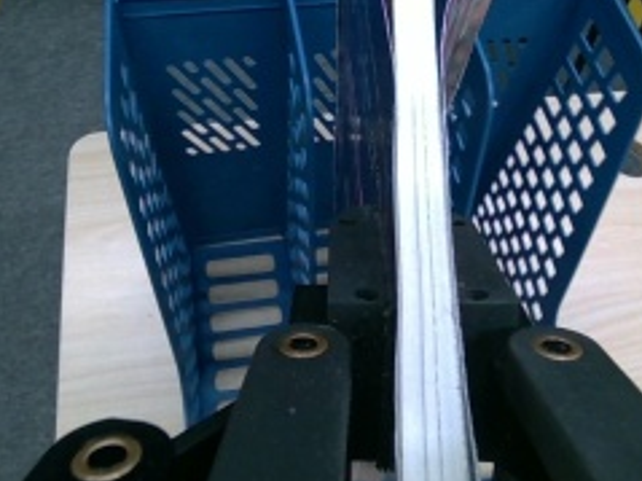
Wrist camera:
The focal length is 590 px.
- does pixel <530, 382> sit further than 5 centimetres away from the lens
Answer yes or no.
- Yes
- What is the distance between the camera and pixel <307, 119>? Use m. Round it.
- Around 0.26 metres
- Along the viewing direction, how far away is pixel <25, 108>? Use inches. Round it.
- Around 53 inches
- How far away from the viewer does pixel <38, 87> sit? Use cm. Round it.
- Around 138 centimetres
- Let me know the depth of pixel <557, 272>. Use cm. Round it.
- Around 38 centimetres
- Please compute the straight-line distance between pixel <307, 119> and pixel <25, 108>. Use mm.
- Around 1297 millimetres
